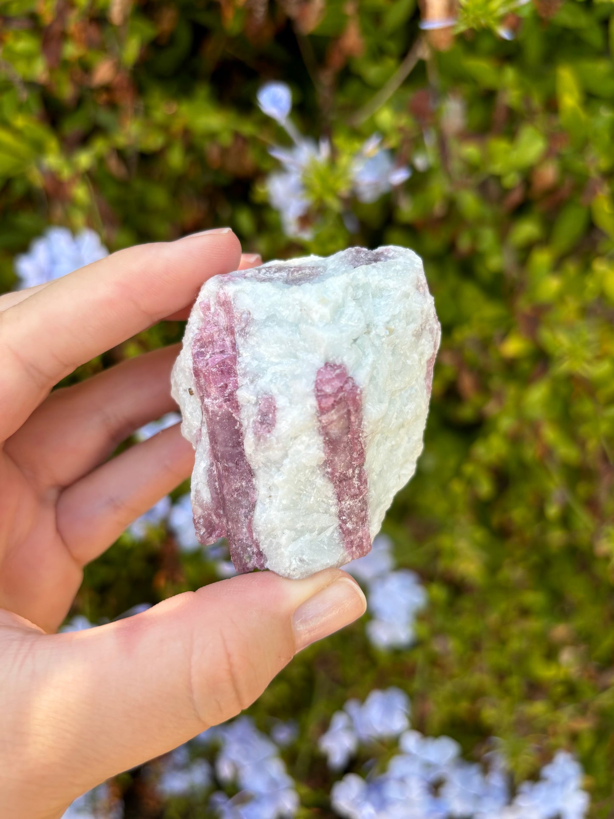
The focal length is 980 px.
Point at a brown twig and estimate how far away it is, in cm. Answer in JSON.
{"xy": [392, 82], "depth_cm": 41.3}
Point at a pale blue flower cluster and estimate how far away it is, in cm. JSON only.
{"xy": [307, 154], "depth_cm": 40.2}
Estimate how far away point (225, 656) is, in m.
0.322
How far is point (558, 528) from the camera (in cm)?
48.0
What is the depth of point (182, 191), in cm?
46.5
